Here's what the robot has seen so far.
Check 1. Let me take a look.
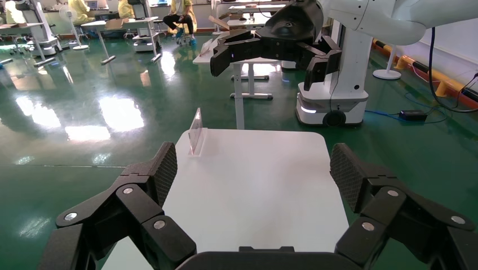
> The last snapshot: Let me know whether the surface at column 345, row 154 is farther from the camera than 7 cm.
yep
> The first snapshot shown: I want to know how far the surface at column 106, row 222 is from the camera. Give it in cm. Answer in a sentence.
It's about 9.9 cm away.
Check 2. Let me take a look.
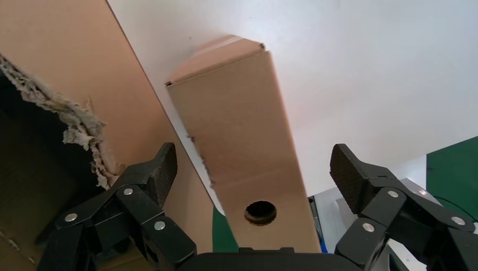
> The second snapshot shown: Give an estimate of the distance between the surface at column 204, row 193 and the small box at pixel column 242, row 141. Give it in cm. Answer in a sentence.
The distance is about 30.7 cm.
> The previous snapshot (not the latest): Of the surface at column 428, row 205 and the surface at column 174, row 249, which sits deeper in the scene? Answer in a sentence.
The farther one is the surface at column 428, row 205.
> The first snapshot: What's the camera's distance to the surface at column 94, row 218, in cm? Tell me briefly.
9.6 cm.
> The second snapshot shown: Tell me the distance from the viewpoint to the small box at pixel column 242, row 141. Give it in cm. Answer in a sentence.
I'd estimate 12.6 cm.
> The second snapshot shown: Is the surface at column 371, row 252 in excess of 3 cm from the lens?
yep
